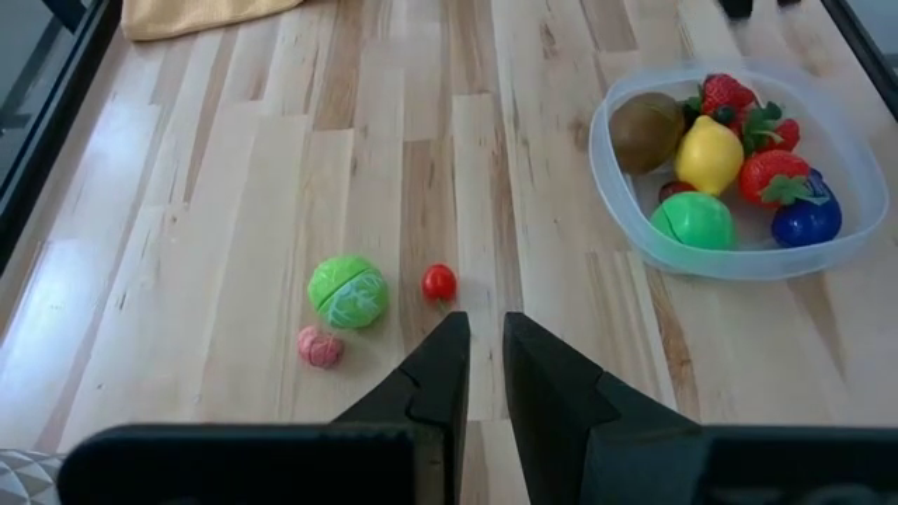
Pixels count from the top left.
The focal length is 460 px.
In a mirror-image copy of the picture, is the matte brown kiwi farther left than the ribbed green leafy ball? yes
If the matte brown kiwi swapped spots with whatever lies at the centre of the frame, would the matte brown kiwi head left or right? left
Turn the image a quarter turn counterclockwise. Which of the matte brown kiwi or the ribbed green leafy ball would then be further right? the ribbed green leafy ball
